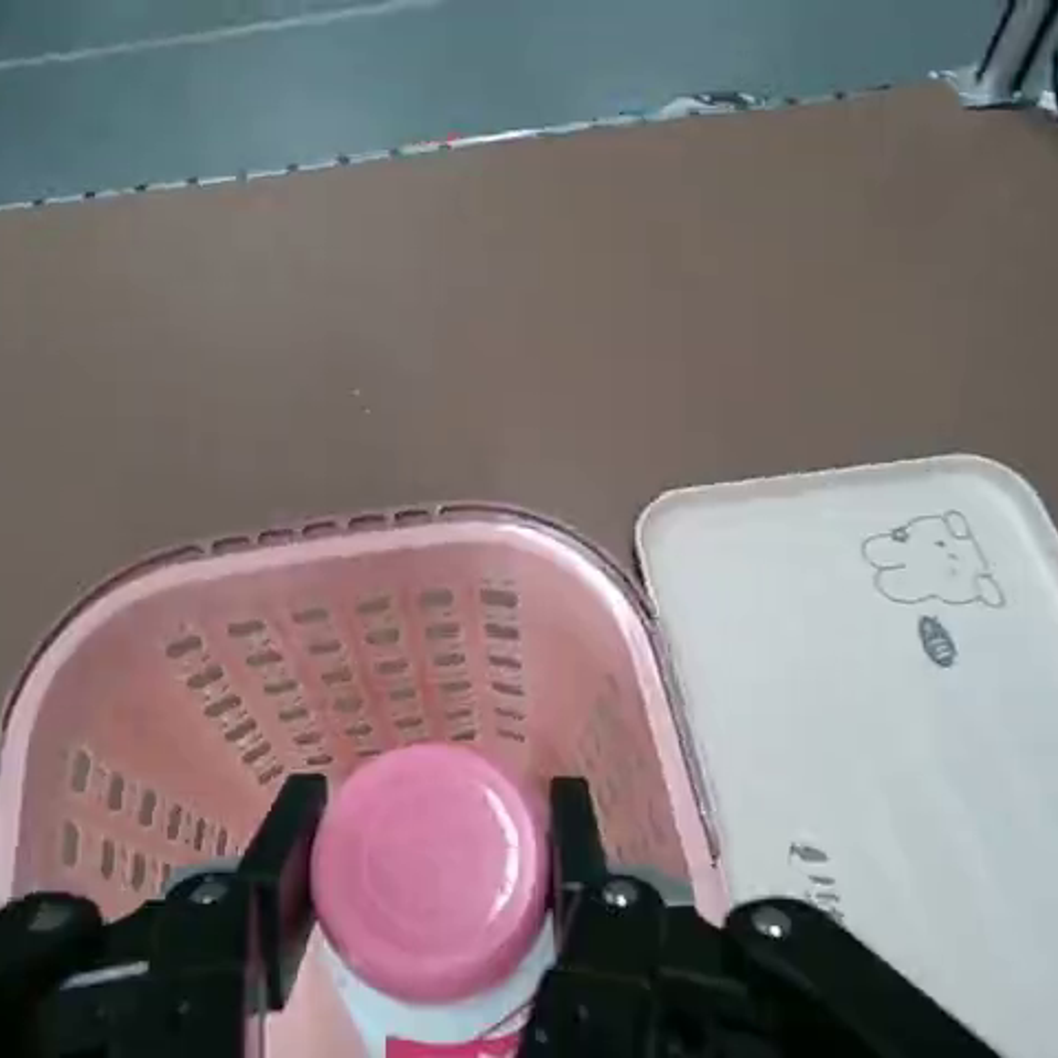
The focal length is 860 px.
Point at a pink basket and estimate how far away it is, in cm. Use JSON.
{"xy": [230, 666], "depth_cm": 31.2}
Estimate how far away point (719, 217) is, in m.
0.601
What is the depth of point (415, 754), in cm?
15.7
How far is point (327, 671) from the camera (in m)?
0.328
